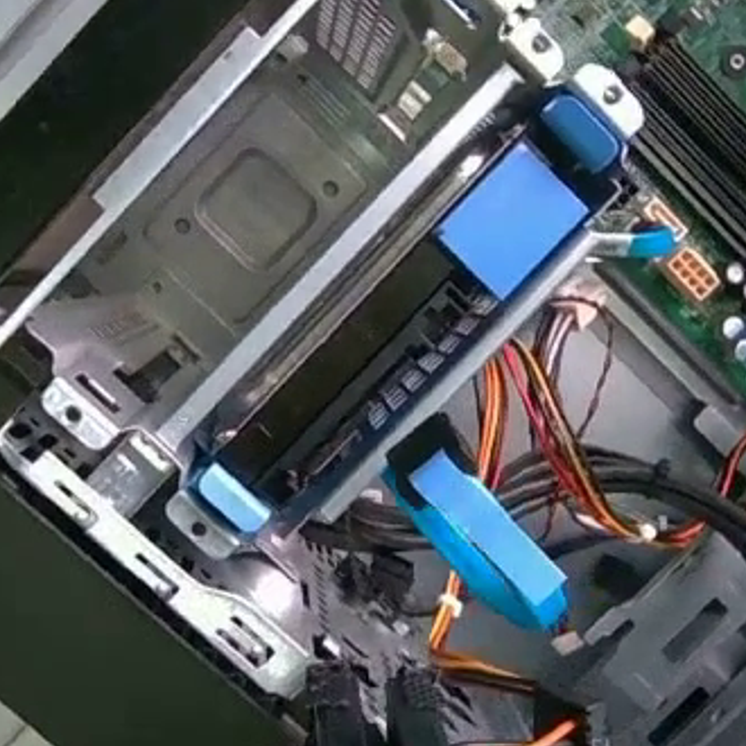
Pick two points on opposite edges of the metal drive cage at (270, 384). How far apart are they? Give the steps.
Actual size ~ 14.3 cm
Endpoints: (112, 562), (562, 58)
Size in pixels = sqrt((562 - 112)**2 + (562 - 58)**2) = 676 px
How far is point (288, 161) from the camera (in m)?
0.350
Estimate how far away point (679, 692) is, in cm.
36.7
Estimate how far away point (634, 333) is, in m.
0.356
